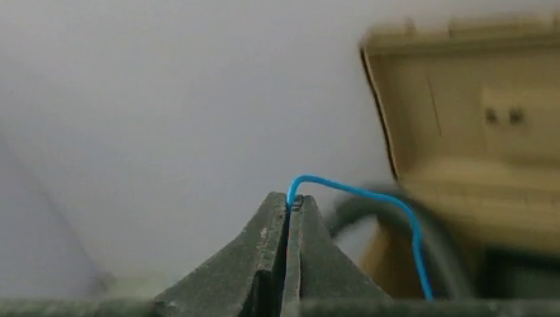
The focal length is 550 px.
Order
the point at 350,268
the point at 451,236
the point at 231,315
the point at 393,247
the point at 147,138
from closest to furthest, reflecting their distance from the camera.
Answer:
the point at 231,315
the point at 350,268
the point at 451,236
the point at 393,247
the point at 147,138

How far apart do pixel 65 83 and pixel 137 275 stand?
0.441 meters

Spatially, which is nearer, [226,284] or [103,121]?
[226,284]

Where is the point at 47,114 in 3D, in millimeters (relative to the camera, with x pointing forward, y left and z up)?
(952, 394, 75)

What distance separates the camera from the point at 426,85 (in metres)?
0.689

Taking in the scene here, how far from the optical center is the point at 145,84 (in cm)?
85.0

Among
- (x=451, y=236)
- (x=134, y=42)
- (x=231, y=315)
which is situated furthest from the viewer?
(x=134, y=42)

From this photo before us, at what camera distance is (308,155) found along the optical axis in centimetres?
83.7

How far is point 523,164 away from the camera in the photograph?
2.226 feet

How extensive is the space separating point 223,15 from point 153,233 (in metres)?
0.494

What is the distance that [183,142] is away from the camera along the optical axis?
2.956ft

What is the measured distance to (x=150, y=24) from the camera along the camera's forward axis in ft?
2.569

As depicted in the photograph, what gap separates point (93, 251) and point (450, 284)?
78.0cm

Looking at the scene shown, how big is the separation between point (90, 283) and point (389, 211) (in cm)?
73.3

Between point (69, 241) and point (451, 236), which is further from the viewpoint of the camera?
point (69, 241)

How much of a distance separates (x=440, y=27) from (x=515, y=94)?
11.8cm

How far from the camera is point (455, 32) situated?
60.5 centimetres

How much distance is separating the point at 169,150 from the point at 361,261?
0.387m

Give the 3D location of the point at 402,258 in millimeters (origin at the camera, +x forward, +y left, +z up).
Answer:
(751, -168, -136)

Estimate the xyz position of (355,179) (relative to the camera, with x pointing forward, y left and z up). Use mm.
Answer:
(795, -110, -30)

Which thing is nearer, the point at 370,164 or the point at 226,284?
the point at 226,284

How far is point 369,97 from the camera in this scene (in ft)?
2.444

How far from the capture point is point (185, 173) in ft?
3.085
